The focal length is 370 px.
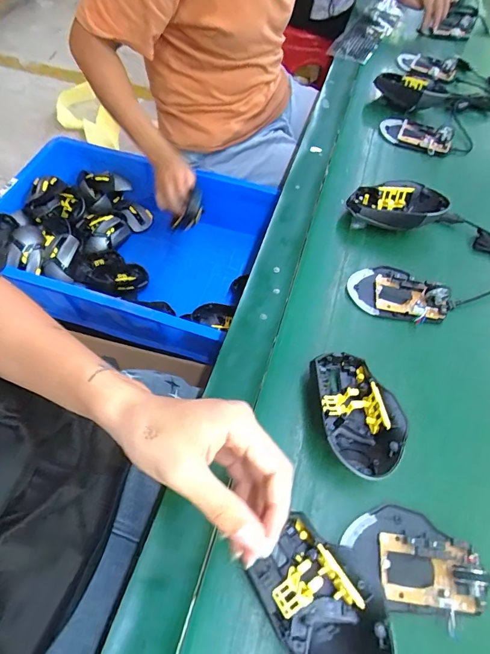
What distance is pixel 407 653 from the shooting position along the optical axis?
301 millimetres

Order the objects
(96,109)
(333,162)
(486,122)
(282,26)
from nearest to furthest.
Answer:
(333,162) < (486,122) < (282,26) < (96,109)

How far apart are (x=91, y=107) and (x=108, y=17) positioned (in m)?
1.281

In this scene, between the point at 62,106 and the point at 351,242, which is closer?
the point at 351,242

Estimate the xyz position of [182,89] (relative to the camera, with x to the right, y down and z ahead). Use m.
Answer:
(-0.126, -0.479, 0.754)

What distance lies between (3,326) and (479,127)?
2.534 feet

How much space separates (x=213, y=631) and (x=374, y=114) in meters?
0.720

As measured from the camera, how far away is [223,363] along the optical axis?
39.0 centimetres

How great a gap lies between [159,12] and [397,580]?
2.708ft

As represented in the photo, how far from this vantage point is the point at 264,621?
27.7cm

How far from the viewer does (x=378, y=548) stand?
0.989 feet

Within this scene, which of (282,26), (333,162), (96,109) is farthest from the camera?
(96,109)

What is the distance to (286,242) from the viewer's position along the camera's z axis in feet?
1.511

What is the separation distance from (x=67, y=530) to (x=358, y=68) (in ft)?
2.782

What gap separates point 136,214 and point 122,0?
0.400 metres

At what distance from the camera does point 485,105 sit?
0.640 m

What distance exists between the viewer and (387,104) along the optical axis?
0.622 meters

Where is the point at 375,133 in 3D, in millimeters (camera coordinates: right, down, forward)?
(210, -311, 603)

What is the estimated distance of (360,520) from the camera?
1.018 ft

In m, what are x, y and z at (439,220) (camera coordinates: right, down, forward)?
(0.251, -0.137, 0.482)

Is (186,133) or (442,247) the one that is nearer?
(442,247)

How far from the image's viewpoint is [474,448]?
1.133 feet

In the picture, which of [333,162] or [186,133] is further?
[186,133]
